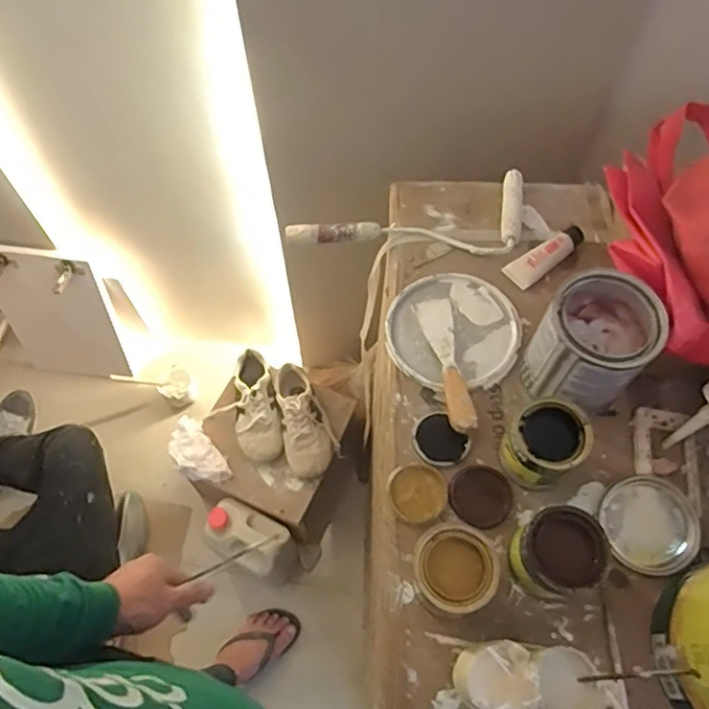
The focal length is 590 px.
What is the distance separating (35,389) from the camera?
64.27 inches

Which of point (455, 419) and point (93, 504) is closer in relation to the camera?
point (455, 419)

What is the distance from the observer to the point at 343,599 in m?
1.466

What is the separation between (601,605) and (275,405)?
846 millimetres

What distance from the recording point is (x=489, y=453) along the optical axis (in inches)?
24.93

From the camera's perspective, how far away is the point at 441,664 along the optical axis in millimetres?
536

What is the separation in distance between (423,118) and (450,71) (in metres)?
0.076

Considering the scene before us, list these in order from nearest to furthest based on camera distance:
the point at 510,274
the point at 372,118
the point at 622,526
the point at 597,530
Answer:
the point at 597,530, the point at 622,526, the point at 510,274, the point at 372,118

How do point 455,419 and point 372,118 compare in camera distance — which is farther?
point 372,118

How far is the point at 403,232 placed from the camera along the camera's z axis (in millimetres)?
767

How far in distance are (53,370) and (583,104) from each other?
1463mm

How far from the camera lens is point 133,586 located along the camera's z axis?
23.88 inches

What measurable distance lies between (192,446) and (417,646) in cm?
86.3

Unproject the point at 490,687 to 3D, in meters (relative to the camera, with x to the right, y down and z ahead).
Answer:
(0.109, 0.267, 0.476)

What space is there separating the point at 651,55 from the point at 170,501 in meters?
1.361

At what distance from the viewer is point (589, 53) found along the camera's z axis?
804 mm

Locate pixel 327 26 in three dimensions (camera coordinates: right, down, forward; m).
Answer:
(-0.039, -0.466, 0.844)

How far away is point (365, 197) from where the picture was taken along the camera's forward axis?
1006 mm

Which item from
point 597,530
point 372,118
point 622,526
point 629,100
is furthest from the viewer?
point 372,118

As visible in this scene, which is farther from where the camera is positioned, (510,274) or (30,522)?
(30,522)

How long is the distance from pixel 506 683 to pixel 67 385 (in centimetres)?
148.6

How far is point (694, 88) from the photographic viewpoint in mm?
777

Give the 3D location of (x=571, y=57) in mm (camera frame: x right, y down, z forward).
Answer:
(298, -407, 817)
